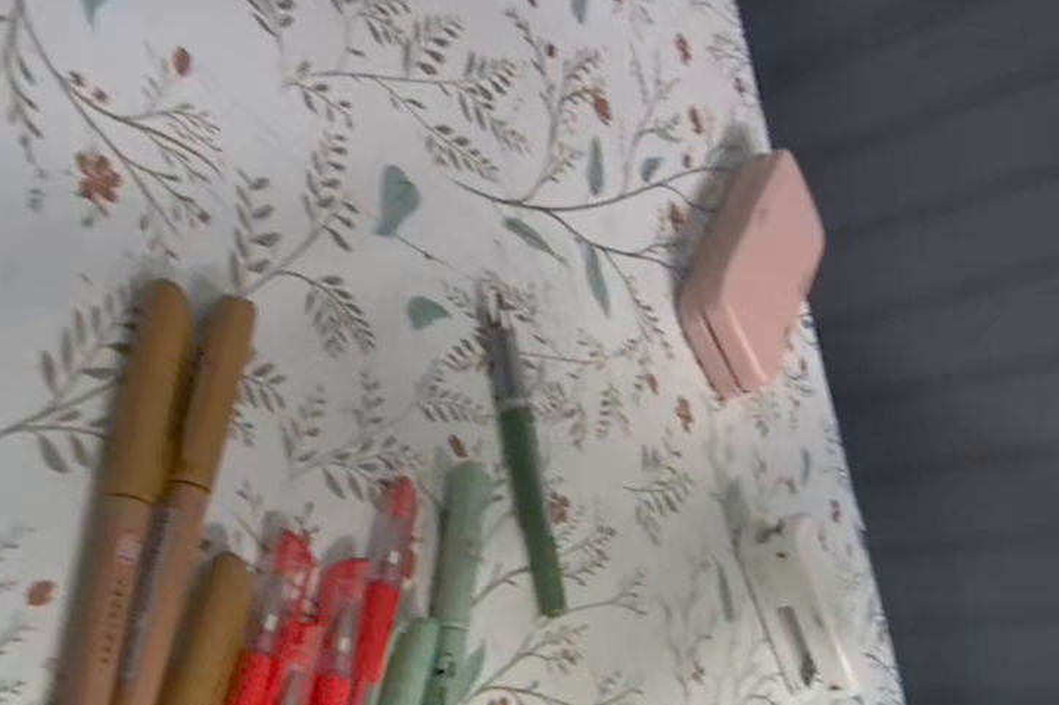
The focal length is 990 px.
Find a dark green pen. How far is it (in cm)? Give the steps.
Pixel: (497, 328)
Endpoints: (493, 296), (550, 615)
Span in the image = sqrt((550 - 493)^2 + (615 - 296)^2) = 324 px
True span: about 12.1 cm
Depth = focal length * true span / span in the image = 990 * 12.1 / 324 = 37.0 cm
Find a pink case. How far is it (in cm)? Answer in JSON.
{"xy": [741, 299], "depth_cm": 51.5}
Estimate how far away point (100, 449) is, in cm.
25.9
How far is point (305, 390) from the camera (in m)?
0.316
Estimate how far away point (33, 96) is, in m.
0.256
